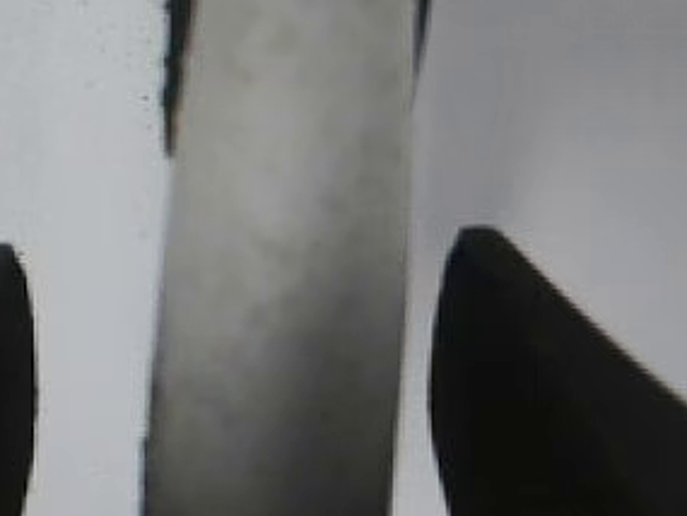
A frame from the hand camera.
- Is the gap between the camera and the surface at column 143, row 312 smaller than 100 mm? Yes or no?
- no
- Which is farther out, the surface at column 647, row 148 or the surface at column 194, row 264?
- the surface at column 647, row 148
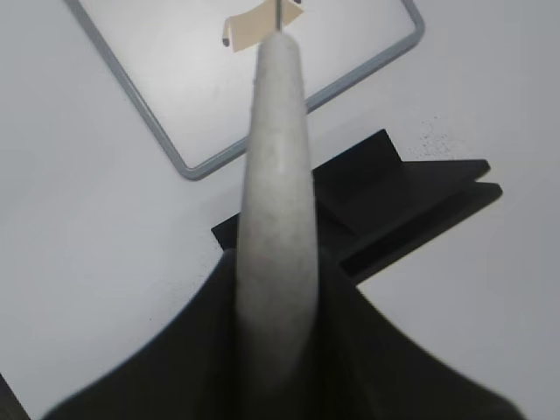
- Is the gap between the camera and the surface at column 227, row 388 smaller than 100 mm? Yes or no?
- yes
- Which is farther out, the surface at column 535, row 62 or the surface at column 173, row 358?
- the surface at column 535, row 62
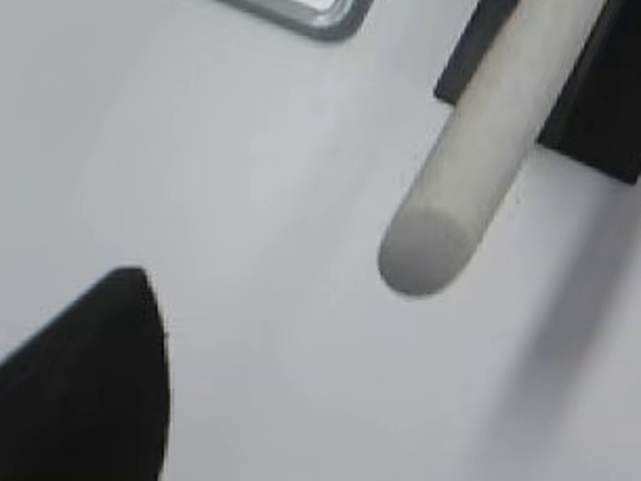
- Is the gap between the camera and the surface at column 585, row 389 smaller than 600 mm? Yes or no?
- yes
- Which is farther out, the surface at column 345, row 223 or the surface at column 419, row 272?
- the surface at column 345, row 223
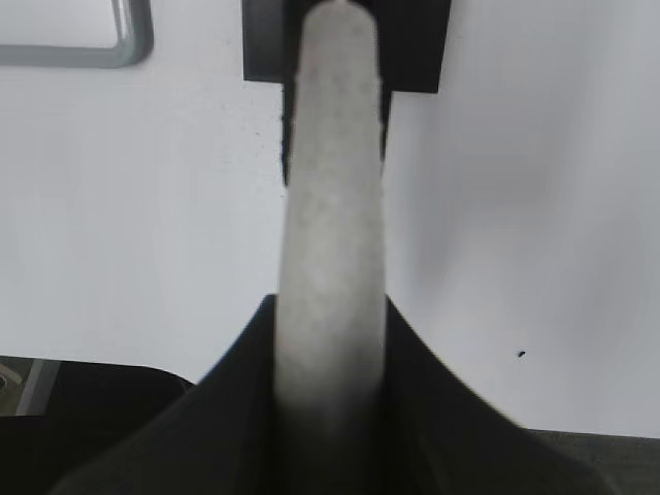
- Is the gap between the camera and the surface at column 437, row 333 smaller than 100 mm? Yes or no?
- no
- Which is farther out, the surface at column 291, row 378 or the surface at column 196, row 332?
- the surface at column 196, row 332
